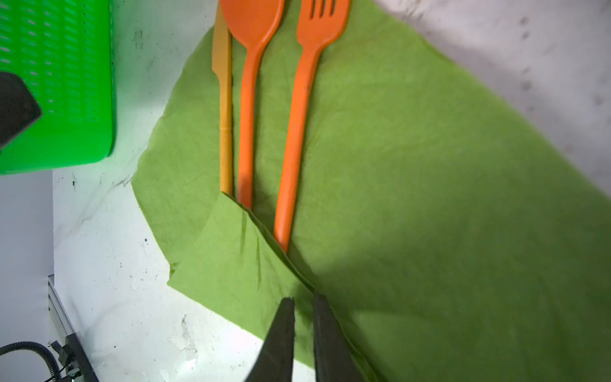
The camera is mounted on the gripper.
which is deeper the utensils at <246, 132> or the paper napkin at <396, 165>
The utensils
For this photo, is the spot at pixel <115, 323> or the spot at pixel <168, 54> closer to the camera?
The spot at pixel <168, 54>
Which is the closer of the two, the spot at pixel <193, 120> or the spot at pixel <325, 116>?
The spot at pixel <325, 116>
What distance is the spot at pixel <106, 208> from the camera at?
25.5 cm
